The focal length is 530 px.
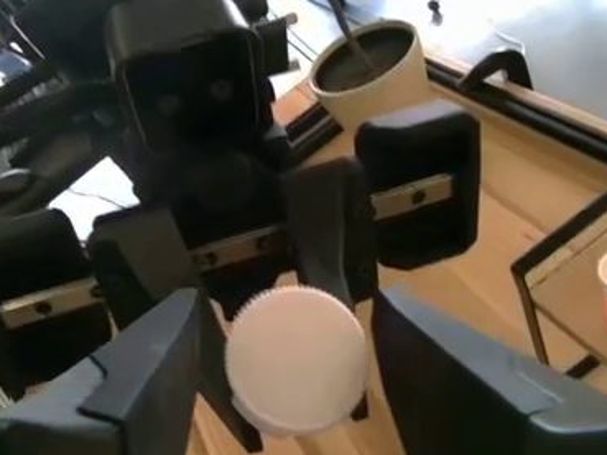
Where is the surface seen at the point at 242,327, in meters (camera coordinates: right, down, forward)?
(-0.012, 0.019, 0.101)

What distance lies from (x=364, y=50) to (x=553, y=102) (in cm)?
22.4

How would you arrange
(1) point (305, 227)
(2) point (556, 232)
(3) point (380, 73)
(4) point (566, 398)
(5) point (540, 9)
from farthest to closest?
1. (5) point (540, 9)
2. (3) point (380, 73)
3. (2) point (556, 232)
4. (1) point (305, 227)
5. (4) point (566, 398)

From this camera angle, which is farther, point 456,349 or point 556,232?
point 556,232

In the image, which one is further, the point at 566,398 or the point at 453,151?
the point at 453,151

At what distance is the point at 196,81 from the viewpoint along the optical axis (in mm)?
178

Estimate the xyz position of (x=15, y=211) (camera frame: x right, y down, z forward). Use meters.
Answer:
(-0.565, -0.032, 0.987)

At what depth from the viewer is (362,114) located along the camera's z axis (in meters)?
0.619

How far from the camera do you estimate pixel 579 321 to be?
13.03 inches

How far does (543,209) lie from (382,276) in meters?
0.175

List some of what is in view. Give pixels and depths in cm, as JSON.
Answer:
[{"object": "white cap", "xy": [295, 360], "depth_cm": 10.1}]

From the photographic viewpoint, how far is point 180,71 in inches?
6.80

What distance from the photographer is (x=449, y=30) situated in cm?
235.6

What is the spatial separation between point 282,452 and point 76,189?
2.439 feet

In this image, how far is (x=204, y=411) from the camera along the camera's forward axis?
1.925 feet

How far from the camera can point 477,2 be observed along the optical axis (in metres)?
2.393

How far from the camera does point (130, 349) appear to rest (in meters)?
0.074

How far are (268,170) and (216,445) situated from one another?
0.446 meters
